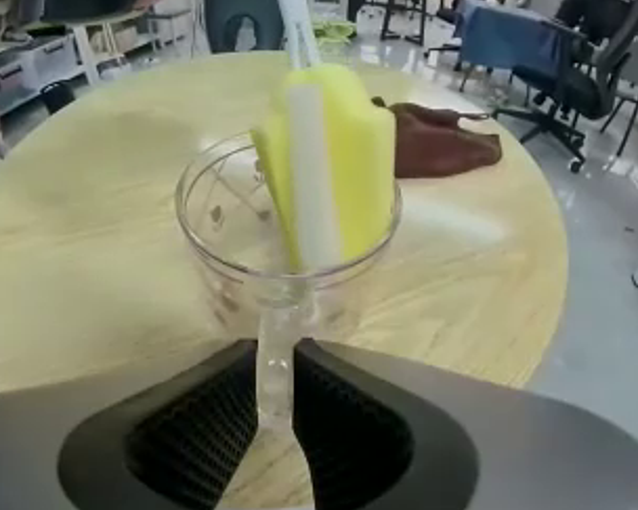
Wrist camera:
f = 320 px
Prompt: Roughly how far is the surface at [511, 11] from the round wooden table at [439, 263] in the actual scene?
[A] 241 centimeters [B] 512 centimeters [C] 113 centimeters [D] 1088 centimeters
Response: [A]

Prompt: Compare the surface at [124, 154] with the surface at [511, 11]: which one is closer to the camera?
[A] the surface at [124, 154] [B] the surface at [511, 11]
Response: [A]

Prompt: Tell me whether the surface at [364, 391] is closer to the camera than the round wooden table at [439, 263].
[A] Yes [B] No
Response: [A]

Prompt: Is the camera more than 620 centimeters away from the surface at [357, 51]?
[A] No [B] Yes
Response: [A]

Prompt: Which object lies further away from the lens, the surface at [84, 364] or the surface at [481, 189]?
[A] the surface at [481, 189] [B] the surface at [84, 364]
Response: [A]

Prompt: How far away from the viewer does the surface at [406, 166] sit?
[A] 45 centimeters [B] 126 centimeters [C] 75 centimeters [D] 27 centimeters
Response: [D]

Prompt: How far do you reckon the surface at [481, 189] is from the surface at [84, 364]?
[A] 32 centimeters [B] 55 centimeters [C] 11 centimeters [D] 18 centimeters
Response: [A]

Prompt: Say how far the surface at [364, 391] is from the surface at [124, 154].
[A] 45 centimeters [B] 30 centimeters [C] 21 centimeters [D] 14 centimeters
Response: [B]

